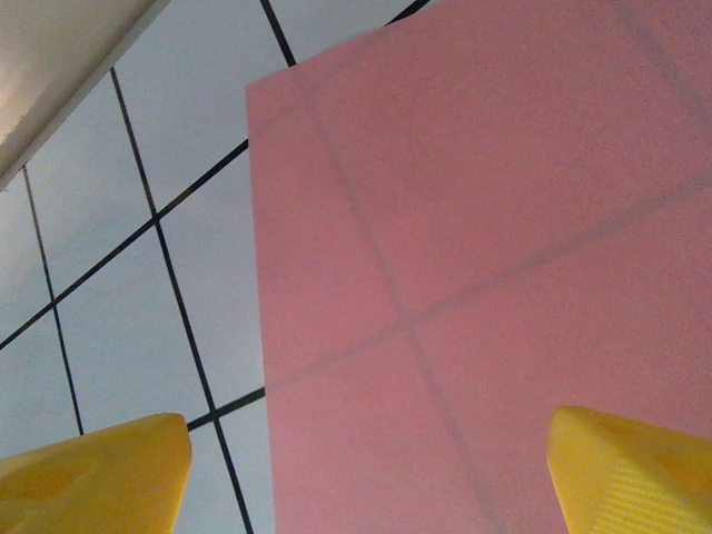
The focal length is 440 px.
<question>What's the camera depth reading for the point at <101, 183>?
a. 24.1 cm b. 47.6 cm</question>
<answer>a</answer>
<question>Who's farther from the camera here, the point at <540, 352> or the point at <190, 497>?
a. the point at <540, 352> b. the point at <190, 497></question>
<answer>b</answer>
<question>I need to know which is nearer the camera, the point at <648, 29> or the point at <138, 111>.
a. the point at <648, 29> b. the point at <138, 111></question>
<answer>a</answer>
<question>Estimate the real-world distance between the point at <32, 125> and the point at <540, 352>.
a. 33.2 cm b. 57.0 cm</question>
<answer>a</answer>
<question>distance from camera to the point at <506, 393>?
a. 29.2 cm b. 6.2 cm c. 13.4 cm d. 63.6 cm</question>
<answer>c</answer>
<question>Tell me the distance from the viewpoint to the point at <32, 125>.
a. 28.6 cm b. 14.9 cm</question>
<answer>a</answer>
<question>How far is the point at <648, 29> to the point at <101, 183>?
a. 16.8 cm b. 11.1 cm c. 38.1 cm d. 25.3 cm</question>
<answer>d</answer>
